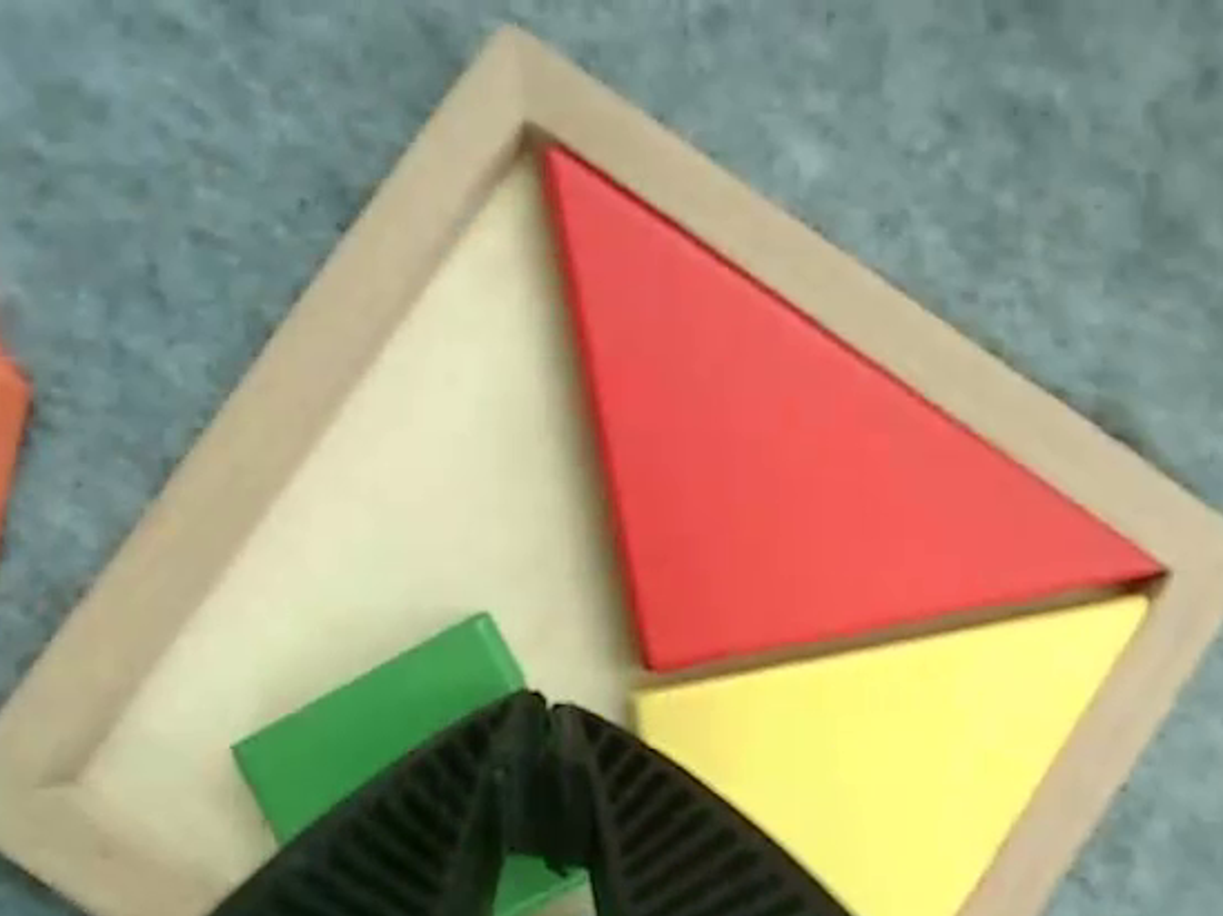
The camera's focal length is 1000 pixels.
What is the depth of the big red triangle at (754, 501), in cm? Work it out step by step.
Real size ≈ 4.7 cm
Endpoints: (646, 658), (857, 354)
Apparent size = √((857 − 646)² + (658 − 354)²) = 370 px
Distance from the camera = focal length × real size / apparent size = 1000 × 4.7 / 370 = 12.7 cm
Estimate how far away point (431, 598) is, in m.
0.127
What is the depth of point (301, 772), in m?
0.120
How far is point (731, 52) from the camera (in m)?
0.135
